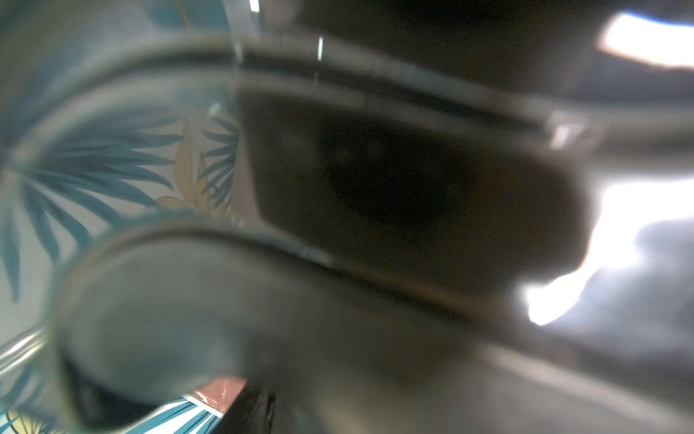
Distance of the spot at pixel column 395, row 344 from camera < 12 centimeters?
yes
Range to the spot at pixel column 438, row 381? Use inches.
Somewhere near 3.3 inches.
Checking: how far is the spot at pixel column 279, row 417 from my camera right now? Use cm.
6.6 centimeters.
